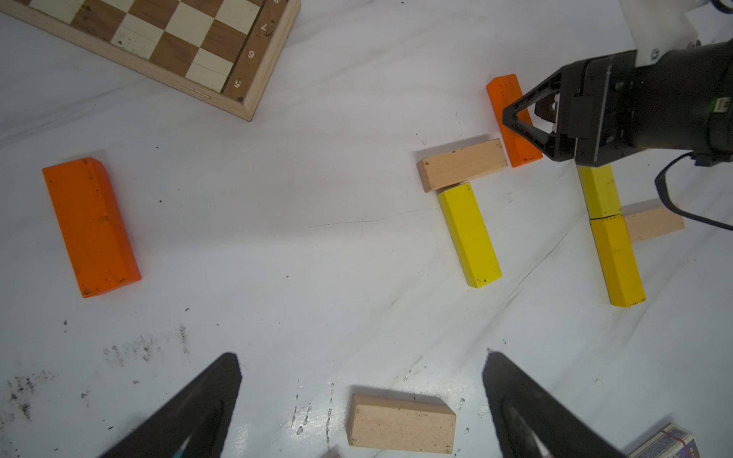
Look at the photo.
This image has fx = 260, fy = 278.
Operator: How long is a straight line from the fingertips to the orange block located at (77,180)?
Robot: 22.9 cm
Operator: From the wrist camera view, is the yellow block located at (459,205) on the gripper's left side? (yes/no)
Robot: No
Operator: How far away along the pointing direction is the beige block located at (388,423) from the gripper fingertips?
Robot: 5.2 cm
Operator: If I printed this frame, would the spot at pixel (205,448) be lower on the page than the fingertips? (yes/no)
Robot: Yes
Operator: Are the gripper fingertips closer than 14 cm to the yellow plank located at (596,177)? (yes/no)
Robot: No
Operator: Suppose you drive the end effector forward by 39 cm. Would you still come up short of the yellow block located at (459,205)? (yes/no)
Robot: No
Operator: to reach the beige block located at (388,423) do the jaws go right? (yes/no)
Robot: Yes
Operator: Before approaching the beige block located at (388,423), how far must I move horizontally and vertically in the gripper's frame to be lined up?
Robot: 2.0 cm to the right and 13.7 cm down
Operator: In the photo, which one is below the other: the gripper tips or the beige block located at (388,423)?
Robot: The beige block located at (388,423)
